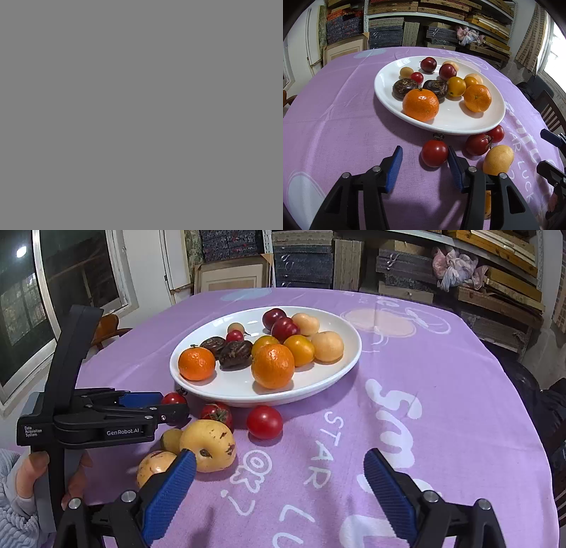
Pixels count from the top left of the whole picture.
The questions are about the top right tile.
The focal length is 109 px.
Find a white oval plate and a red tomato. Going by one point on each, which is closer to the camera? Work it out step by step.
White oval plate: at (468, 122), depth ≈ 16.3 cm
Red tomato: at (434, 153), depth ≈ 10.5 cm
Compare the depths: 10.5 < 16.3
Closer: red tomato
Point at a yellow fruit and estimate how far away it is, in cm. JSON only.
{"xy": [498, 160], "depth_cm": 9.1}
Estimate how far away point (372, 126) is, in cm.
14.6
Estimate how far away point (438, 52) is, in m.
0.45
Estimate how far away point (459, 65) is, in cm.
27.0
